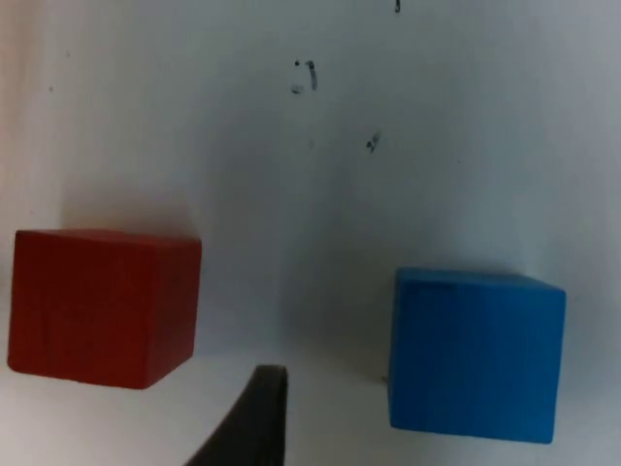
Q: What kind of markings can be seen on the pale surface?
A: It has a few small dark smudges and specks.
Q: Any idea how far the blue cube at (475, 353) is from the spot at pixel (590, 149), in cm? Just the number.
A: 9.7
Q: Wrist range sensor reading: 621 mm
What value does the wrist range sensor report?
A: 621 mm
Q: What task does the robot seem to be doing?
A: Picking up or sorting blocks
Q: Which is at a greater distance from the camera, the red cube at (102, 306) or the spot at pixel (193, 180)?
A: spot at pixel (193, 180)
Q: does the blue cube at (475, 353) sit further than 40 cm away from the lens
Write 1 for yes and 0 for no.
A: 0
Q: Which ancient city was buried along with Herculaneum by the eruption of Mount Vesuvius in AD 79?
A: Pompeii was buried by that eruption.
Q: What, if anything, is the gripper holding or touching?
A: The gripper does not appear to be holding or touching anything.
